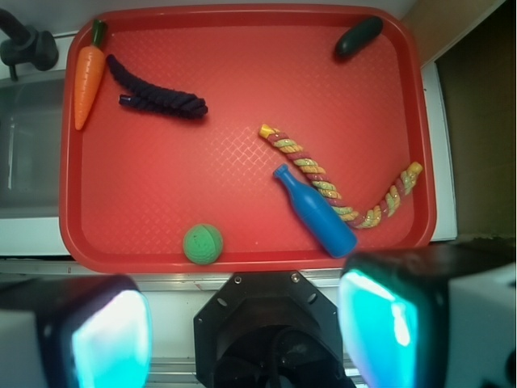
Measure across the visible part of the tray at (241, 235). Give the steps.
Physical size ≈ 41.1 cm
Edge pixels: (61, 142), (427, 133)
Size in the image = √((427 − 61)² + (142 − 133)²) = 366 px
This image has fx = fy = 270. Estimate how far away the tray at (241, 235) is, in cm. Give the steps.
Depth = focal length × physical size / size in the image = 270 × 41.1 / 366 = 30.3 cm
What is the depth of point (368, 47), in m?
0.31
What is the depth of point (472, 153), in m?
0.28
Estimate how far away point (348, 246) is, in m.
0.27
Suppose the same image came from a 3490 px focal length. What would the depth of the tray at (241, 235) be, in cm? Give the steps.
Depth = focal length × physical size / size in the image = 3490 × 41.1 / 366 = 391.9 cm
